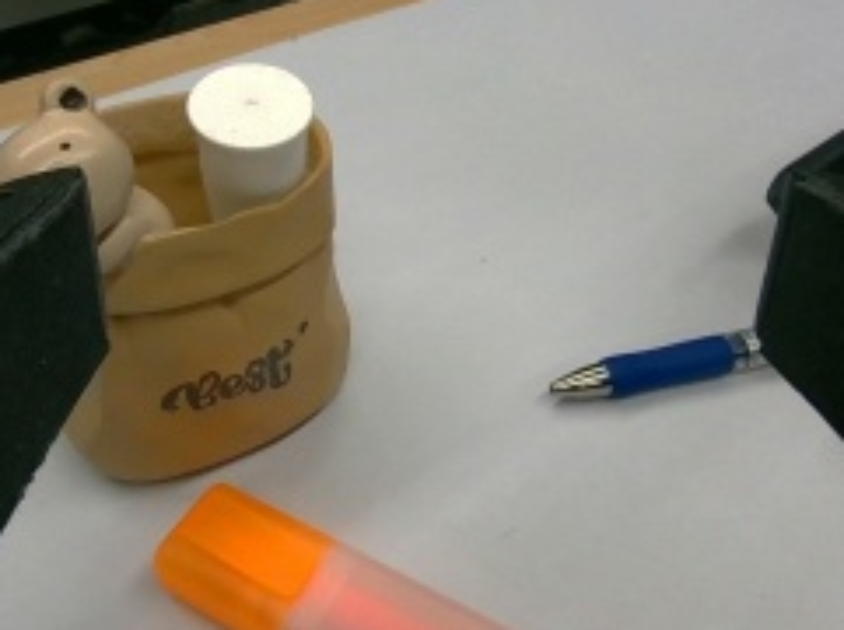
how far the white cylinder @ (250, 134) from the highlighter @ (337, 589)
1. 20 centimetres
2. 42 centimetres
3. 10 centimetres
3
Determine whether the white cylinder is wider than 1 centimetre.
1. No
2. Yes
2
What distance separates the white cylinder from the camera?
1. 6 centimetres
2. 16 centimetres
3. 10 centimetres
2
